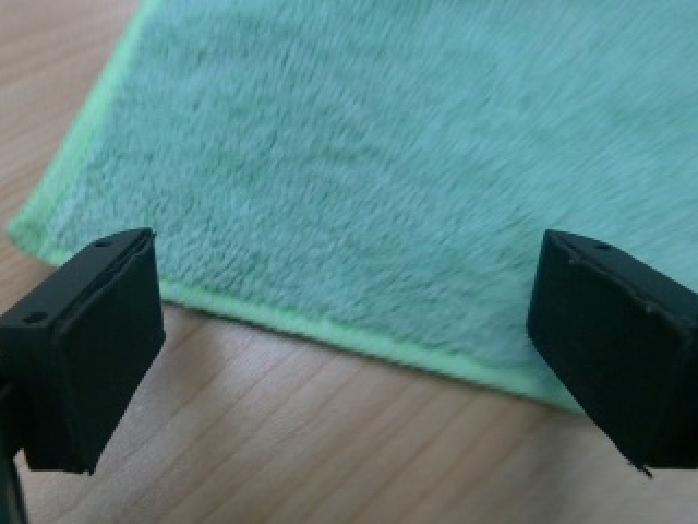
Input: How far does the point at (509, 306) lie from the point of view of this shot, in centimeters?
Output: 9.8
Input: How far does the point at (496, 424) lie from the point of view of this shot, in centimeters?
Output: 10.6
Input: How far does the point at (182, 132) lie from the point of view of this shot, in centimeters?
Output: 11.4
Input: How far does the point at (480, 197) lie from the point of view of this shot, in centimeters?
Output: 10.9
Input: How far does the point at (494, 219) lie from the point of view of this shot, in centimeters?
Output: 10.6
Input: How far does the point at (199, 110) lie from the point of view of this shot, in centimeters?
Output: 11.8
